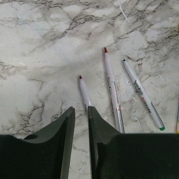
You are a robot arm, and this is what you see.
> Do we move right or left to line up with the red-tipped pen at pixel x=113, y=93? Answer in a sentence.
To line up with the red-tipped pen at pixel x=113, y=93, the gripper must shift right.
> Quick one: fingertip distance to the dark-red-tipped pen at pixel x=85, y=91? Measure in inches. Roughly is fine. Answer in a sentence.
Right now, the dark-red-tipped pen at pixel x=85, y=91 is 2 in from the gripper tips.
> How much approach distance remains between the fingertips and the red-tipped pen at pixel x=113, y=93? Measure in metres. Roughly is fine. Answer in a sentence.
Counting only the direction the gripper points, the red-tipped pen at pixel x=113, y=93 is ahead of the jaw tips by 0.04 m.
